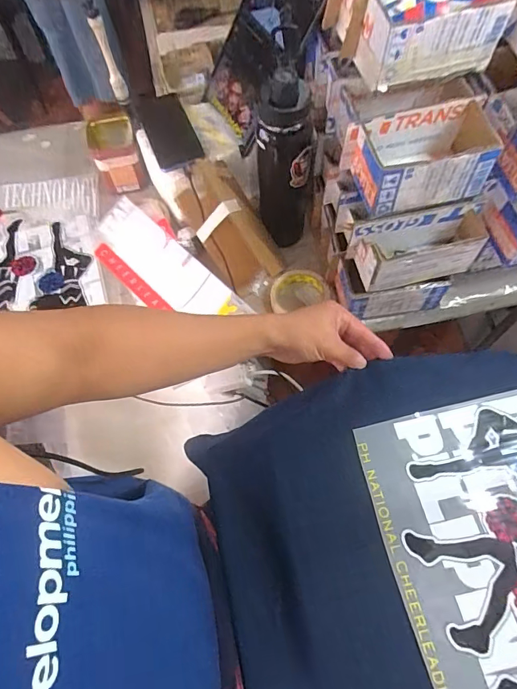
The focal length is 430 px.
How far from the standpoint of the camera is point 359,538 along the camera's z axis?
17.42 inches

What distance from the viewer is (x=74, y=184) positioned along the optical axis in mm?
887

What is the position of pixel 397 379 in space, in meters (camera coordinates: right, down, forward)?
(0.164, 0.043, 0.506)

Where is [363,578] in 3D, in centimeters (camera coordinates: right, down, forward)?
(11.0, 24.6, 42.7)

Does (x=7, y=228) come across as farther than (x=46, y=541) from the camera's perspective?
Yes

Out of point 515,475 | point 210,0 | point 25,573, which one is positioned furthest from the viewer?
point 210,0

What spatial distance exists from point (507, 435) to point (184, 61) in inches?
33.87

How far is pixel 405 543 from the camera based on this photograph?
1.412 feet

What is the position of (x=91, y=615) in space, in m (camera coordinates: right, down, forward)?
(-0.089, 0.145, 0.215)

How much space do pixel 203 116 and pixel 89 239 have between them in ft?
0.990

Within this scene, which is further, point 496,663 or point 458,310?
point 458,310

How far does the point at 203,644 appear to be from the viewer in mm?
365

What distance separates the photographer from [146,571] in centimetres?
29.0

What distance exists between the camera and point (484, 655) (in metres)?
0.381

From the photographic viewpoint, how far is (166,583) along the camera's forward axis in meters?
0.318

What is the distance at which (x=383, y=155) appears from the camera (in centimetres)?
61.5

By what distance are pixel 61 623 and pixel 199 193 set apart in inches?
26.81

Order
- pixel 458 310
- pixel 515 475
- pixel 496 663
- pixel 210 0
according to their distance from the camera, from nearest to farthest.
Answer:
pixel 496 663
pixel 515 475
pixel 458 310
pixel 210 0

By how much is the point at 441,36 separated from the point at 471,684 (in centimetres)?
69.0

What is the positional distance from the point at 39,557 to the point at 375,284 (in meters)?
0.531

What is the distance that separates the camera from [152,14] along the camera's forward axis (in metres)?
1.270

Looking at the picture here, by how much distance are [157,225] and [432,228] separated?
1.505ft

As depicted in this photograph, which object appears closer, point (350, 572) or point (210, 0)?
point (350, 572)
